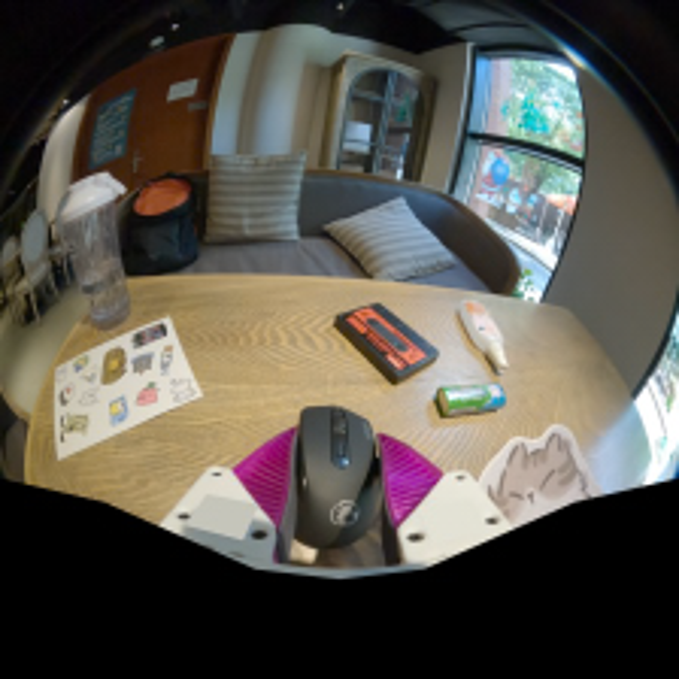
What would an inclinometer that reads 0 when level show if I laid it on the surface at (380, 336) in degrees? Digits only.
2
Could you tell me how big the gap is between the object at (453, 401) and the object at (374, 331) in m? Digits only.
0.036
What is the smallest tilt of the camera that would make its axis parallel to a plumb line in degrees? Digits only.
50
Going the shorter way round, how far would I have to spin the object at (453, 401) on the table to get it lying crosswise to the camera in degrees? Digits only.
1
